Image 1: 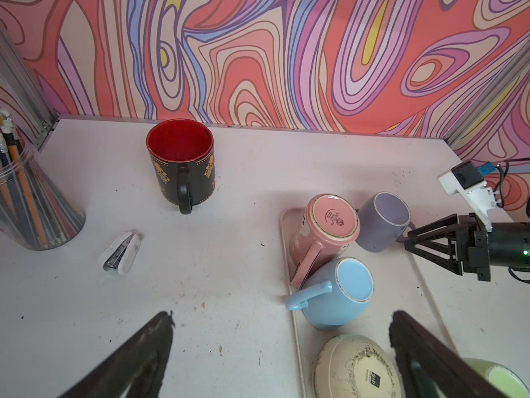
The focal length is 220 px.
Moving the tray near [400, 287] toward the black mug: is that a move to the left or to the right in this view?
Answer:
left
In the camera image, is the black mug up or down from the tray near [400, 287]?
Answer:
up
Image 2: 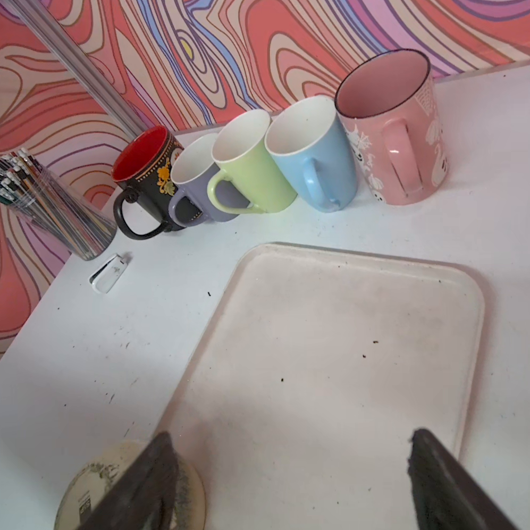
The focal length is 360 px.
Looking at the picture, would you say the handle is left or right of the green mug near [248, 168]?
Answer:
right
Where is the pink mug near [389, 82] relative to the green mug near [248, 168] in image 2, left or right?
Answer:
right
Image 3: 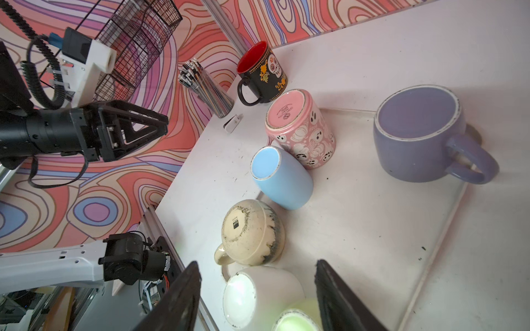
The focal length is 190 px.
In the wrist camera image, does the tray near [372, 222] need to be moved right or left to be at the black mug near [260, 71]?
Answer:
left
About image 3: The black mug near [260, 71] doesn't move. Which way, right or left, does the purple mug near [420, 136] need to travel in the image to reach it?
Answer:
left
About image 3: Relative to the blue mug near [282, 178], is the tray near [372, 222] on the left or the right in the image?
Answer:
right
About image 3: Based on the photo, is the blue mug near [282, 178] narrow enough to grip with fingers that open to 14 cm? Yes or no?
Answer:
yes
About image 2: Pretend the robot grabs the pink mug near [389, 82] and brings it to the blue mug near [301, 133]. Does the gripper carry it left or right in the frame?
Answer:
left
